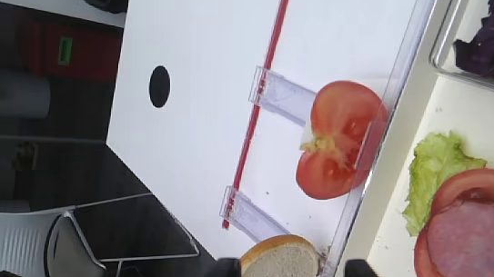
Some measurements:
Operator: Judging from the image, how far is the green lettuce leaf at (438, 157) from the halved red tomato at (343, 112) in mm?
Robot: 75
